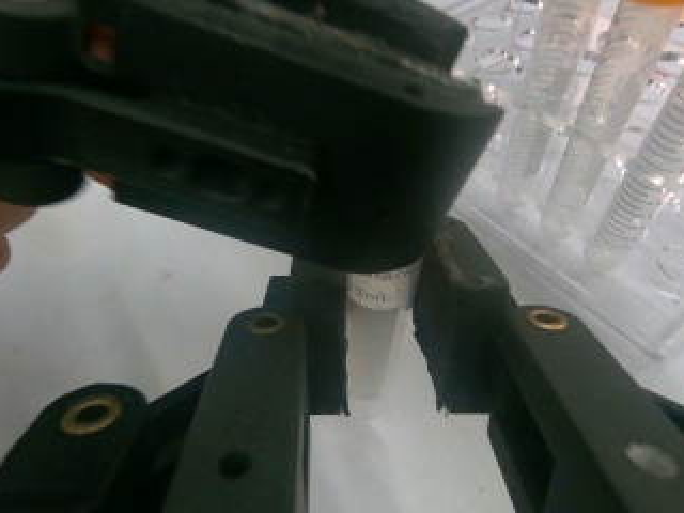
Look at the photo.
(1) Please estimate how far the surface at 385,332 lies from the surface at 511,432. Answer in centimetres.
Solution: 3.8
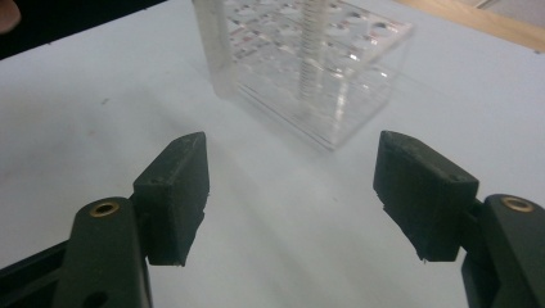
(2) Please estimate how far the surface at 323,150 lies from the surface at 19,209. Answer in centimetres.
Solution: 22.8
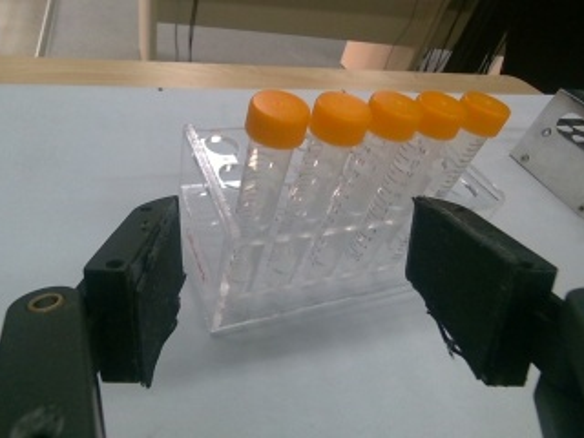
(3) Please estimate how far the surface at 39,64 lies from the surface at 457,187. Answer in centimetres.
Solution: 40.3
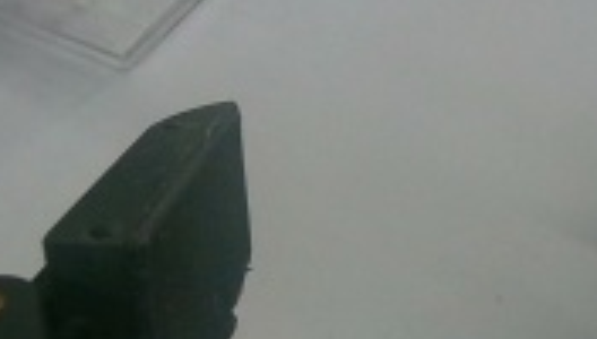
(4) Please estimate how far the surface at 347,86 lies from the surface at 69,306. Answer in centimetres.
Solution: 18.1
